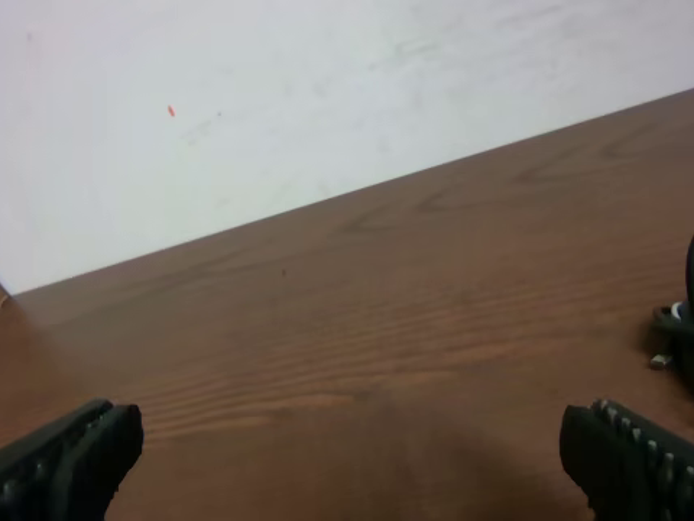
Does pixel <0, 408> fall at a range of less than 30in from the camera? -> Yep
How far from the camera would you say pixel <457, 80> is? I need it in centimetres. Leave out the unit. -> 55.7
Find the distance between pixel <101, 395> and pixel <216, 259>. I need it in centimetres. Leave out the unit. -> 20.7
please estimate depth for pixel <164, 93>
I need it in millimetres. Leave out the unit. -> 559
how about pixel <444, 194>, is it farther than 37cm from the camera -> Yep
